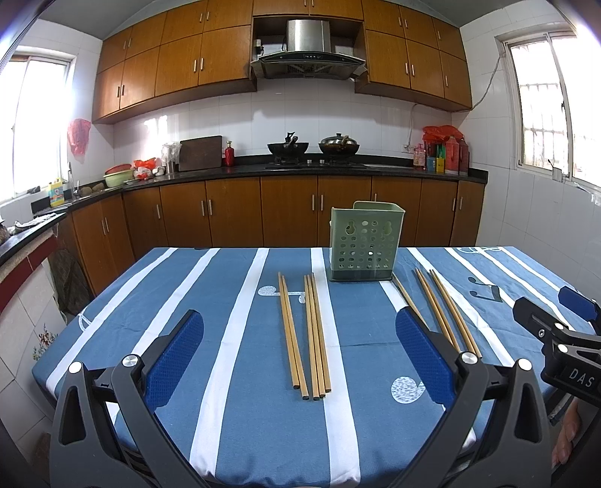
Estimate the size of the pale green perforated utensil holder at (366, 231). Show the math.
Actual size ~ 15.4 cm
Opposite edges: (366, 280), (368, 201)
Size in pixels = sqrt((368 - 366)**2 + (280 - 201)**2) = 79 px
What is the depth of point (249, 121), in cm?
180.6
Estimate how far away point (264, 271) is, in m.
0.475
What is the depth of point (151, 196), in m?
1.429
